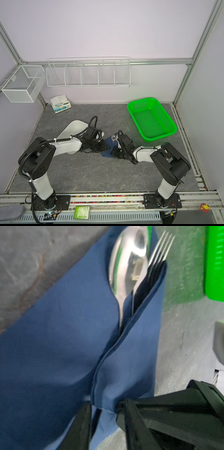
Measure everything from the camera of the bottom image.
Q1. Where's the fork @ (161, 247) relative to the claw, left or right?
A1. right

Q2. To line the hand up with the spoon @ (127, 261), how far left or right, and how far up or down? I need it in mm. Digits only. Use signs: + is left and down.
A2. [-17, -92]

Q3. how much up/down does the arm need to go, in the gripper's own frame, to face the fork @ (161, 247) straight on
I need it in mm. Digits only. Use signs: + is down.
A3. -106

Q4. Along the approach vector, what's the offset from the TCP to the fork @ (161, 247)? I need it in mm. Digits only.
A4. 96

